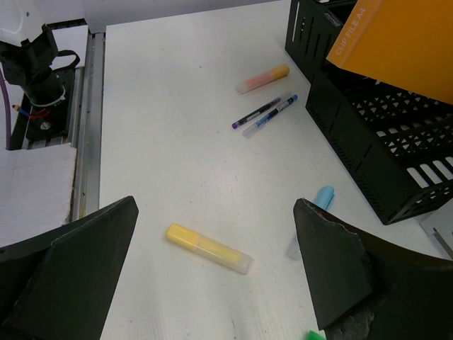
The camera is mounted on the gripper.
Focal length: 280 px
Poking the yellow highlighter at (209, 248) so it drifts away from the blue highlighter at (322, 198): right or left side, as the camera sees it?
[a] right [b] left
a

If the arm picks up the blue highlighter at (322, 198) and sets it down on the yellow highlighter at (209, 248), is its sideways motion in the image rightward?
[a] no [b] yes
a

